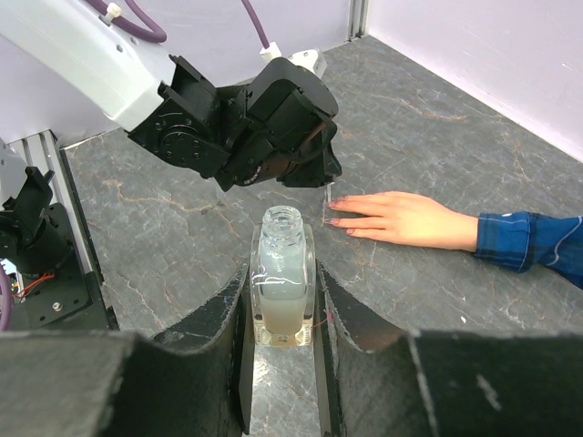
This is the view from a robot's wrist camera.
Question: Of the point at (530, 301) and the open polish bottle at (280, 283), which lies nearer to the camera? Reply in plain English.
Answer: Between the open polish bottle at (280, 283) and the point at (530, 301), the nearer to the camera turns out to be the open polish bottle at (280, 283).

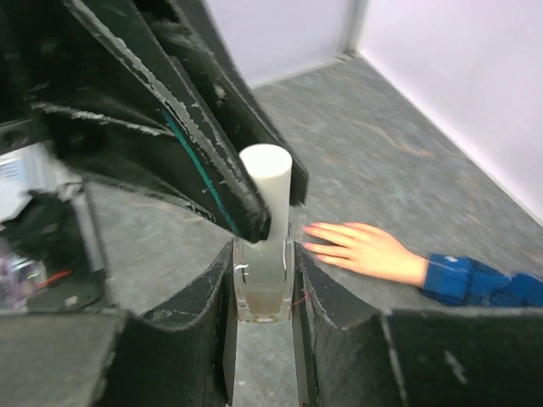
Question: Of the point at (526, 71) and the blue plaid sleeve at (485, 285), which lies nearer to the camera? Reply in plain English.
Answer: Between the blue plaid sleeve at (485, 285) and the point at (526, 71), the nearer to the camera turns out to be the blue plaid sleeve at (485, 285).

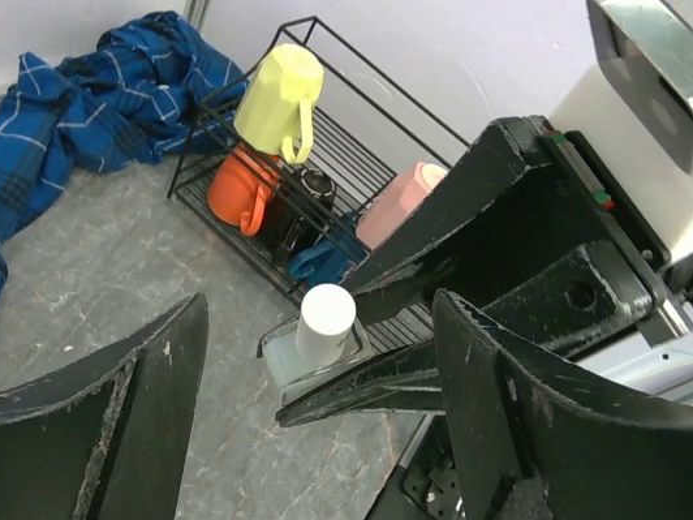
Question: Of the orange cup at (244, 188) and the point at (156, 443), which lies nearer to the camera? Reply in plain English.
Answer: Between the point at (156, 443) and the orange cup at (244, 188), the nearer to the camera turns out to be the point at (156, 443).

